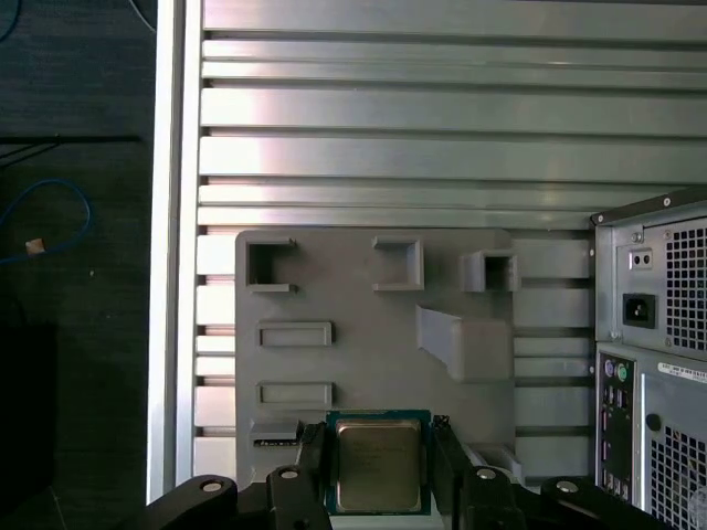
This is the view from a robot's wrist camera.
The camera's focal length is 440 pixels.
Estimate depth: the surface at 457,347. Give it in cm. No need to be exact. 20 cm from the camera.
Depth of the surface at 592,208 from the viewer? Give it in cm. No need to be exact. 36 cm.
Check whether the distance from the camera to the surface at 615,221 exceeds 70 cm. Nope.
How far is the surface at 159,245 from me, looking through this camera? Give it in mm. About 346 mm from the camera.
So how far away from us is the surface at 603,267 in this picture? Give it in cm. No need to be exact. Its depth is about 34 cm.
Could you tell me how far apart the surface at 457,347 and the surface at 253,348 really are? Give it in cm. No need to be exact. roughly 18 cm
